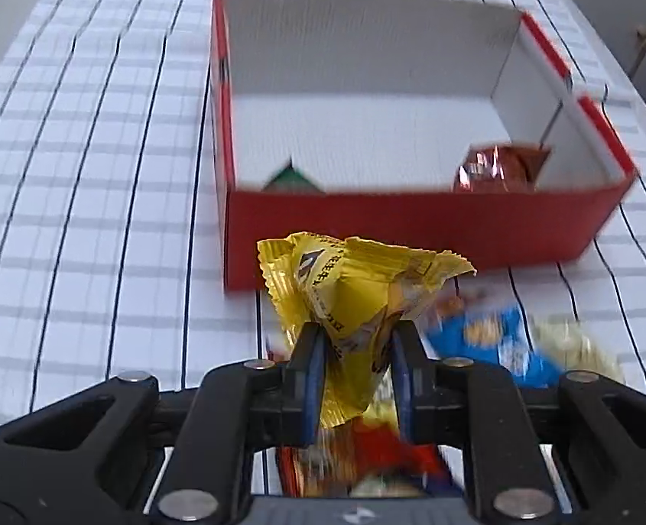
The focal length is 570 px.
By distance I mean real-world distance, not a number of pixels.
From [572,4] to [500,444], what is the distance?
2.742 ft

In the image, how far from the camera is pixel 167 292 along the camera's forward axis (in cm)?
37.5

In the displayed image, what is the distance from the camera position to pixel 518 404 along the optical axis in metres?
0.086

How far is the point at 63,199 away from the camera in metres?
0.403

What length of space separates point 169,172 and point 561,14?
1.945 ft

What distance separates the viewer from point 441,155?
1.602ft

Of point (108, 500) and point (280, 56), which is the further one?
point (280, 56)

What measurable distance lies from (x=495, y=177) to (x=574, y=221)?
69 millimetres

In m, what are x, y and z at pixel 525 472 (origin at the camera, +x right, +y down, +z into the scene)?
(0.026, 0.028, 0.068)

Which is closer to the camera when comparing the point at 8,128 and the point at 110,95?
the point at 8,128

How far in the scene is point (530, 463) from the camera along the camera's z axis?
70mm

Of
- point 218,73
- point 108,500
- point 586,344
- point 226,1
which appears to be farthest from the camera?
point 226,1

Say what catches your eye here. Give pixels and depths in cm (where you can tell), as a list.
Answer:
- crinkly yellow snack packet (348,295): 13.5 cm
- pale cream packet (574,345): 33.4 cm
- small dark green packet (295,176)
- blue packet (490,337): 35.0 cm
- shiny red wrapped snack (498,169): 41.0 cm

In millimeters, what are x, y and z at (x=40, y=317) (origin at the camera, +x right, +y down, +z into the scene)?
(-187, 40, 346)

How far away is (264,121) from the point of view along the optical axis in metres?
0.479

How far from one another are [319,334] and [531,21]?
43.9cm

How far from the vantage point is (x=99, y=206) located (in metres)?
0.405

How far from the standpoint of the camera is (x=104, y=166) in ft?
1.398
